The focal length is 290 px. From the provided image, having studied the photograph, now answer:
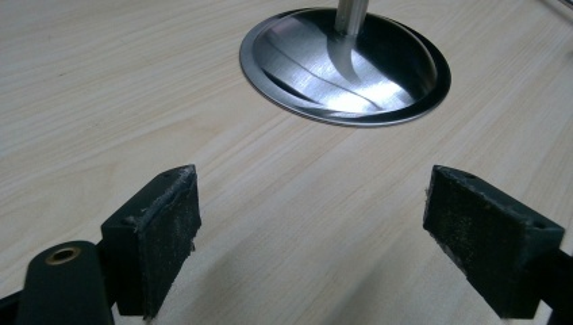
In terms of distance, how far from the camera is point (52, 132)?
6.30 inches

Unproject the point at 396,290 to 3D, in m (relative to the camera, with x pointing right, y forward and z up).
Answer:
(0.044, 0.117, -0.051)

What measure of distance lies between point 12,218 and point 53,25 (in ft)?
0.581

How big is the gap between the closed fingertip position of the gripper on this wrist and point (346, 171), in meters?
0.044

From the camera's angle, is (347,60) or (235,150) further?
(347,60)

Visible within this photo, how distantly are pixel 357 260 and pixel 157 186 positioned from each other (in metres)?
0.087

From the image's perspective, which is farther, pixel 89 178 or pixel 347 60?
pixel 347 60

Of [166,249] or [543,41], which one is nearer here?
[166,249]

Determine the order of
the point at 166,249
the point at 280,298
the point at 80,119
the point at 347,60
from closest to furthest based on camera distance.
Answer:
1. the point at 166,249
2. the point at 280,298
3. the point at 80,119
4. the point at 347,60

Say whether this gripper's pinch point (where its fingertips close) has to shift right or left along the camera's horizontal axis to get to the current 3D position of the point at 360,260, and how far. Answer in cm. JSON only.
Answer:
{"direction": "right", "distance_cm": 2.1}

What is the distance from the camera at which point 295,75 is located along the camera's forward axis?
192 millimetres

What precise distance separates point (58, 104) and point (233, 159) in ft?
0.375

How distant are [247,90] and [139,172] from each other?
0.083 metres

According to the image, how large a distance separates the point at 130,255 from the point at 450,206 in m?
0.083

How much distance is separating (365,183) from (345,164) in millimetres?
15

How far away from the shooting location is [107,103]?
0.576ft

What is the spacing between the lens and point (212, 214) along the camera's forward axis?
5.26 inches

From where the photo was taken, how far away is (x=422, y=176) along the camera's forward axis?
15.2 centimetres

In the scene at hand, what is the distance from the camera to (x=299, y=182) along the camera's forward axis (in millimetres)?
147

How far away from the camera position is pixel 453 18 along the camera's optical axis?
263mm

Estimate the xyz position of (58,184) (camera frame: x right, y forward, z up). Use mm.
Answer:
(-109, 140, -11)

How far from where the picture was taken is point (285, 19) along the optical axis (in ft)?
0.754

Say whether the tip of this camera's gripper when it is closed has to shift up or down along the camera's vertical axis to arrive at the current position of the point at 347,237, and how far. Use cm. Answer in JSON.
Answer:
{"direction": "down", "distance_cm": 2.6}

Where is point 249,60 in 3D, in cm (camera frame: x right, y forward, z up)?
(-2.6, 20.3, 7.1)

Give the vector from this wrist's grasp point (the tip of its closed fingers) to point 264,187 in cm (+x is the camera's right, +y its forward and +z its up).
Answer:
(-2.1, 3.0, -0.5)

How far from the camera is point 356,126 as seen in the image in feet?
0.562

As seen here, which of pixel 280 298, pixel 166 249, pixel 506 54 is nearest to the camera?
pixel 166 249
